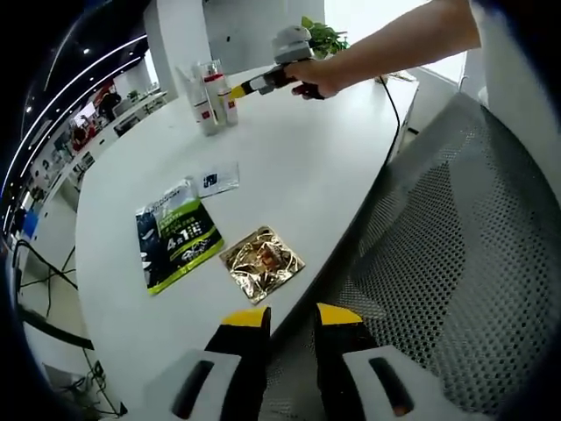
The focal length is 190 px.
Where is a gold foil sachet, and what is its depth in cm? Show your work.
Location: (261, 263)
Opposite edges: (235, 281), (284, 244)
Apparent span = √((284 − 235)² + (281 − 244)²) = 61 px
True span ≈ 6.1 cm
Distance = focal length × true span ÷ apparent span = 190 × 6.1 ÷ 61 = 19.0 cm
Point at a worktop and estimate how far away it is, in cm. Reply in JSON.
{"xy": [289, 167], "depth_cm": 25.6}
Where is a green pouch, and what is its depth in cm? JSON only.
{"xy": [176, 234], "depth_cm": 19.9}
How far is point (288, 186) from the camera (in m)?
0.233
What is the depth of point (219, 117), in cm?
33.9
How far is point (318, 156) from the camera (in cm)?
26.8
